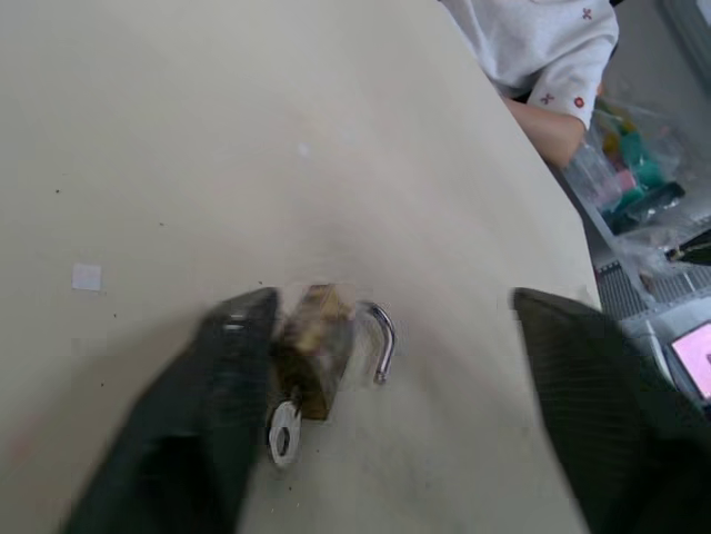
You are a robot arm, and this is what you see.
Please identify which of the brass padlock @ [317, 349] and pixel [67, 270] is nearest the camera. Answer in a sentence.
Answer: Looking at the brass padlock @ [317, 349] and pixel [67, 270], the camera sits closer to pixel [67, 270].
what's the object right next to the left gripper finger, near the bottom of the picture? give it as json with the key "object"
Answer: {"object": "padlock"}
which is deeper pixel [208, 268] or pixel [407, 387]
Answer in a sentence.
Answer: For pixel [208, 268] versus pixel [407, 387], the deeper object is pixel [407, 387].
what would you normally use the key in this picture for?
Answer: locking and unlocking something
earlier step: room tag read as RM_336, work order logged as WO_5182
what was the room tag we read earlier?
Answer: RM_336
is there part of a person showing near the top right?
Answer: yes, there is
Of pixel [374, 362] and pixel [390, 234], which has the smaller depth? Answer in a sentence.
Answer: For pixel [374, 362] versus pixel [390, 234], closer to the camera is pixel [374, 362].
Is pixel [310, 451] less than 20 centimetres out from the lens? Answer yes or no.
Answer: yes
